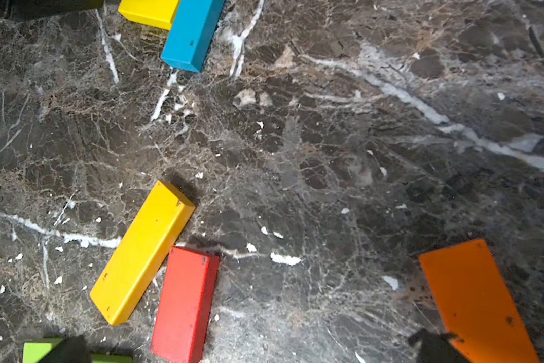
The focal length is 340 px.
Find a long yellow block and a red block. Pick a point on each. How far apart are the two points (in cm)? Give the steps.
Long yellow block: at (165, 214), depth ≈ 22.5 cm
Red block: at (191, 269), depth ≈ 20.9 cm
Gap in the image plane ≈ 3.5 cm
Depth gap = 22.5 − 20.9 = 1.6 cm
Total distance = √(gap in the image plane² + depth gap²) = √(3.5² + 1.6²) = 3.8 cm
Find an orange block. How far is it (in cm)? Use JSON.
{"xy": [475, 305], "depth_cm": 15.0}
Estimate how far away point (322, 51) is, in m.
0.219
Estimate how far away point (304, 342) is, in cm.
18.9
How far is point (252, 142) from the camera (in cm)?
22.6
